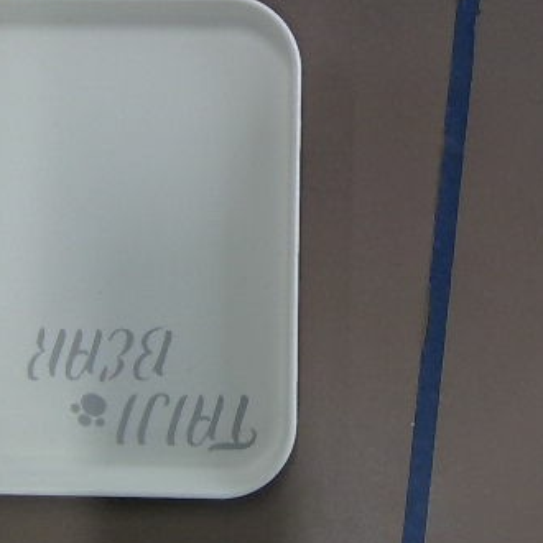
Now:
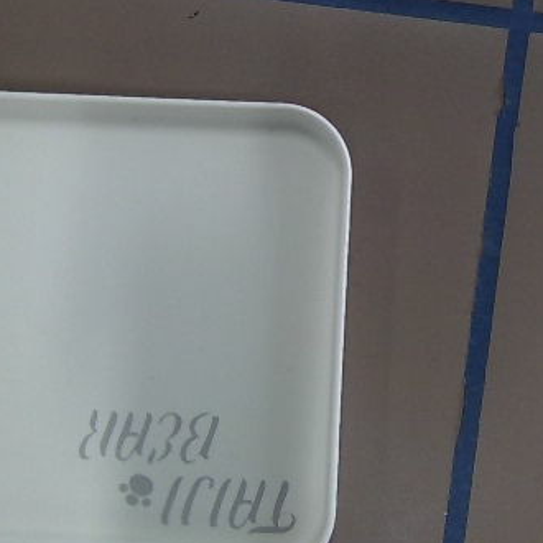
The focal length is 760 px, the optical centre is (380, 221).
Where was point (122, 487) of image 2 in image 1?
[74, 408]
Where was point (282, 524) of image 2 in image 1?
[242, 439]
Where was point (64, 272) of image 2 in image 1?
[2, 184]
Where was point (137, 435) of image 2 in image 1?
[87, 353]
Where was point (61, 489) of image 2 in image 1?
[10, 411]
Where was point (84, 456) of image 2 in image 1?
[33, 377]
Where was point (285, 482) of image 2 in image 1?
[244, 397]
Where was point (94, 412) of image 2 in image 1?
[41, 330]
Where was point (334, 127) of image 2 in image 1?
[283, 19]
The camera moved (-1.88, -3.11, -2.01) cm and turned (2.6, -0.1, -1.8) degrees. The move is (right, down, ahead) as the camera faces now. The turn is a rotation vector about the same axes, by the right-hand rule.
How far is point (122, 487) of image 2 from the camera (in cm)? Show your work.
Match in image 1: (74, 408)
Lens distortion: small
Corrected for the turn = (74, 408) rotated by (-2.6, 0.1, 1.8) degrees = (66, 435)
Shift in x = 66 - 122 = -56 px
Pixels from centre = 66 - 380 = -314 px
Depth = (focal length * move right - pixels from centre * move ahead) / shift = (760 * (-1.88) - (-314) * (-2.01)) / (-56) = (-1428.8 - 631.14) / (-56) = -2059.94 / (-56) = 36.8 cm
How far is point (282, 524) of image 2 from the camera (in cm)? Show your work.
Match in image 1: (242, 439)
Lens distortion: small
Corrected for the turn = (242, 439) rotated by (-2.6, 0.1, 1.8) degrees = (234, 472)
Shift in y = 472 - 524 = -52 px
Pixels from centre = 472 - 221 = 251 px
Depth = (focal length * move down - pixels from centre * move ahead) / shift = (760 * (-3.11) - 251 * (-2.01)) / (-52) = (-2363.6 - (-504.51)) / (-52) = -1859.09 / (-52) = 35.8 cm
